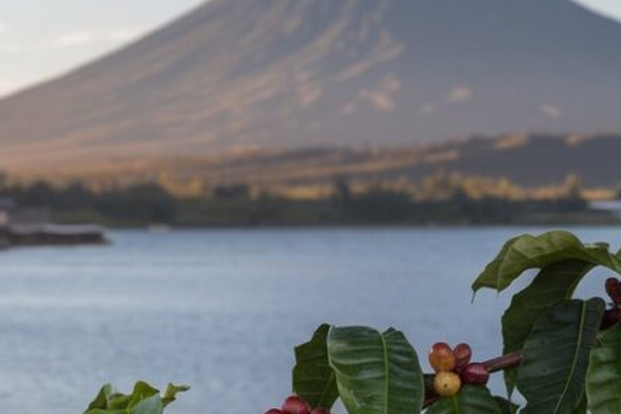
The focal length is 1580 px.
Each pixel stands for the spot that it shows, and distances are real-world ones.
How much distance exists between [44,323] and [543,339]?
2820 inches

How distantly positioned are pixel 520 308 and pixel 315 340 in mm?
267

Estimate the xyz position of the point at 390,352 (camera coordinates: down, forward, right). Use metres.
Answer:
(0.16, 1.78, 0.09)

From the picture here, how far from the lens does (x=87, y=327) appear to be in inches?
2733

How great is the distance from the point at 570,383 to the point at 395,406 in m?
0.28

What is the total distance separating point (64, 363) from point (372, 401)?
53561 millimetres

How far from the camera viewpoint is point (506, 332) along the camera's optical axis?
2044mm

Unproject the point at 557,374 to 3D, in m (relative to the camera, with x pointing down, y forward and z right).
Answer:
(0.21, 1.91, 0.30)

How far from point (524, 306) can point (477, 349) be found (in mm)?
60430

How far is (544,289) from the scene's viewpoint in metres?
2.03

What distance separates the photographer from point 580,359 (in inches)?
75.3

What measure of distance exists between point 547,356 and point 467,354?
16cm

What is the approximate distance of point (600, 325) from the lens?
195 cm

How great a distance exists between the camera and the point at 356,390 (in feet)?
5.67

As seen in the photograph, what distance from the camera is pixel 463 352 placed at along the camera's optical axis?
6.19 feet

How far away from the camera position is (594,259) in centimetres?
191

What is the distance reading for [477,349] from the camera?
6187 centimetres

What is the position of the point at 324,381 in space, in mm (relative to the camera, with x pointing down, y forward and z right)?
(214, 1924, 17)
